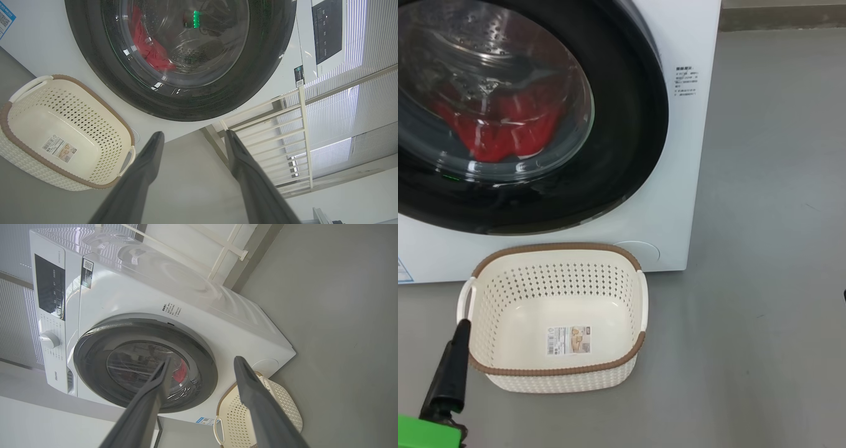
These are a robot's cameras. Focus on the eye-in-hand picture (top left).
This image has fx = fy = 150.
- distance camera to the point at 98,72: 0.365 m.
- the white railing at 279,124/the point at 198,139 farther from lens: The white railing at 279,124.
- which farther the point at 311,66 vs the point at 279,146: The point at 279,146.
